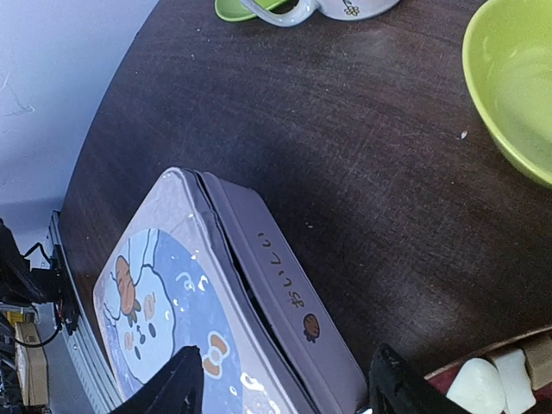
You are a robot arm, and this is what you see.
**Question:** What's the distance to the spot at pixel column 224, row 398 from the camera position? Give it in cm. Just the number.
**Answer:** 12

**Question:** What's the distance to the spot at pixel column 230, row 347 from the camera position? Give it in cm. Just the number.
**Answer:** 12

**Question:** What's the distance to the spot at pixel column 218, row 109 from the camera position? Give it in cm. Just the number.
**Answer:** 26

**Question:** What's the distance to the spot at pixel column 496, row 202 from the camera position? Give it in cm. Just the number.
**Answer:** 13

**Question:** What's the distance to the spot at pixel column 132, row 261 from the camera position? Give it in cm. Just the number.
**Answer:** 18

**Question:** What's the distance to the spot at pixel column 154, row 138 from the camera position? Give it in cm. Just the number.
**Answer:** 32

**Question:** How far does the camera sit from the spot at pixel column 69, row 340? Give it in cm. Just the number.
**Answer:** 40

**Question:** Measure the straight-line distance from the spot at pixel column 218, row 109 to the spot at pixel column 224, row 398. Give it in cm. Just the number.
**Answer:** 24

